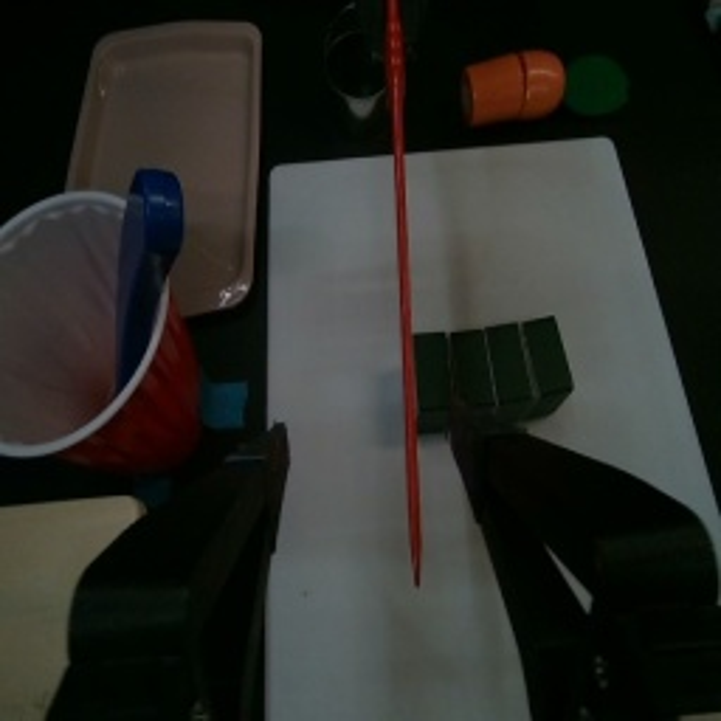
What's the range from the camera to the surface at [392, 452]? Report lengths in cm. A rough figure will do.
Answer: Maybe 27 cm.
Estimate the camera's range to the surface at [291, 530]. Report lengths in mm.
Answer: Roughly 263 mm.
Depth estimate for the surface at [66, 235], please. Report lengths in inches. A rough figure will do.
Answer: Estimated at 9 in.
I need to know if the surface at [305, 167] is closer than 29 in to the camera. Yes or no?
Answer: Yes
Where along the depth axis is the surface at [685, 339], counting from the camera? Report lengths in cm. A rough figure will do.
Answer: Depth: 29 cm.
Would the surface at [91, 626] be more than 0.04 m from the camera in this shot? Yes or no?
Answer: Yes
